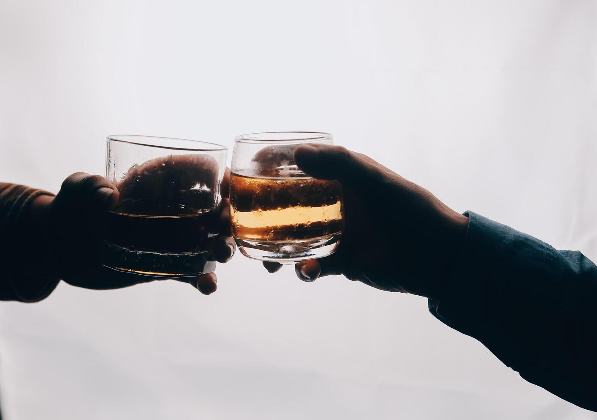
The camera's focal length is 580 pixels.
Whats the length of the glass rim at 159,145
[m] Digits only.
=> 0.089
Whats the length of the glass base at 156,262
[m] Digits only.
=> 0.077
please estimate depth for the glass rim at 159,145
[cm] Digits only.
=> 43.9
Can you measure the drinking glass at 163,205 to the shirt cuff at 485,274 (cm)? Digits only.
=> 24.4
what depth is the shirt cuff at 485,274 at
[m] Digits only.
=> 0.444
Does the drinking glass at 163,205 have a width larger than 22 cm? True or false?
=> false
